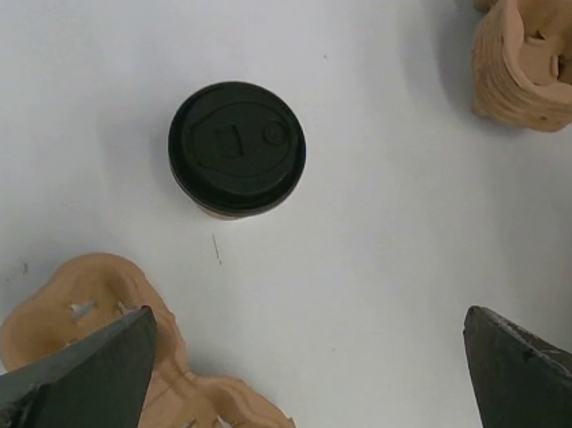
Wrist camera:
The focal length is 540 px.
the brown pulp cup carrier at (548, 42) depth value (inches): 18.1
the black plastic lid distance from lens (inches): 13.1
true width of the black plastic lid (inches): 3.4
